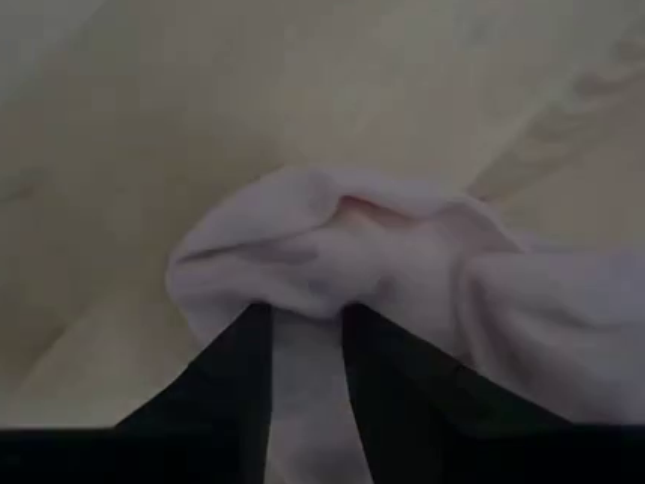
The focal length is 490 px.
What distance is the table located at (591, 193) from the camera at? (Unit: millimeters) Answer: Looks like 135 mm.
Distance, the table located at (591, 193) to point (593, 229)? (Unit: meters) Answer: 0.009 m or so.
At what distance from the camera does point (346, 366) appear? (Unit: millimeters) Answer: 102 mm from the camera.
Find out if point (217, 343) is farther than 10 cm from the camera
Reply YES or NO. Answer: NO.
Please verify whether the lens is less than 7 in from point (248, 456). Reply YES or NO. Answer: YES.
